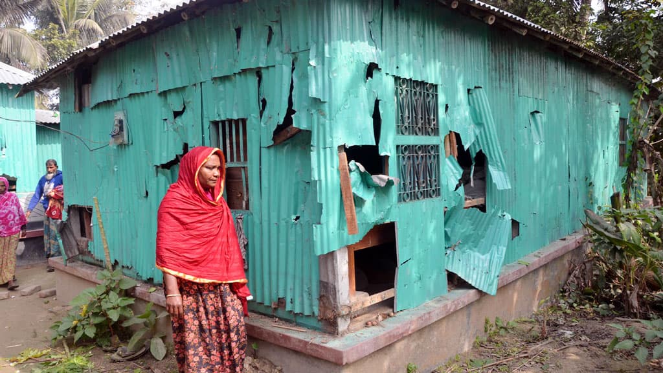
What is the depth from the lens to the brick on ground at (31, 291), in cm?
818.8
